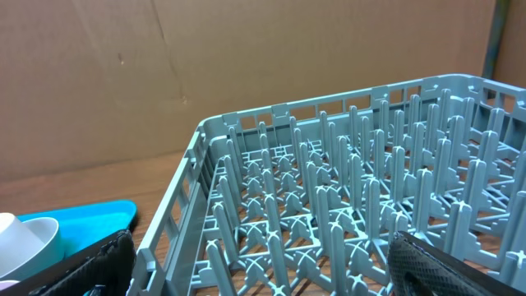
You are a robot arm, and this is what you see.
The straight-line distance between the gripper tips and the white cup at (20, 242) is 15.4 in.
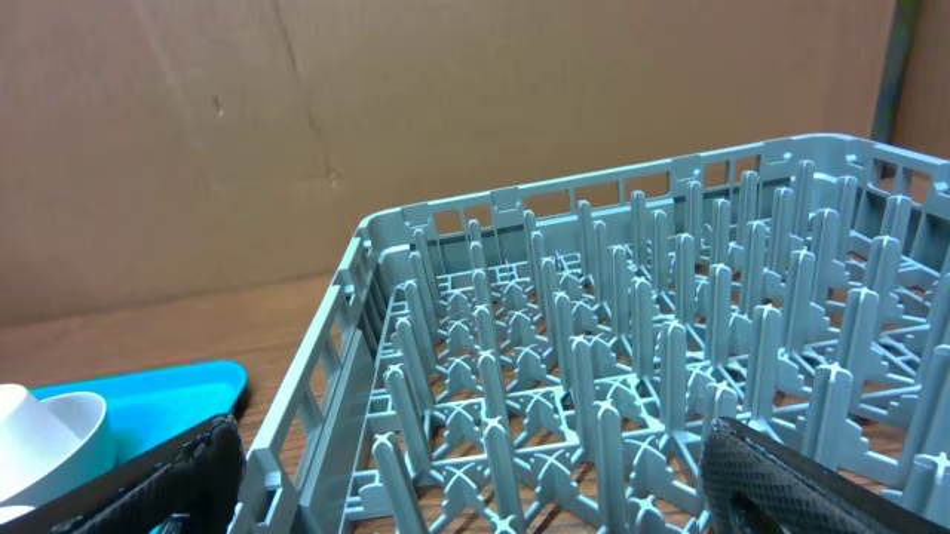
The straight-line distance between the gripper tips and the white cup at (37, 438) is 15.4 in.
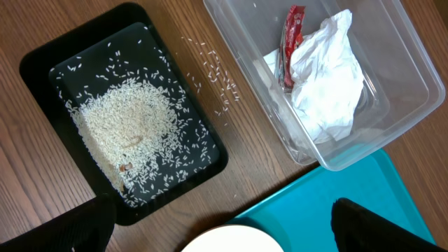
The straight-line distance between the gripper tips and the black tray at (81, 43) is 13.9 in.
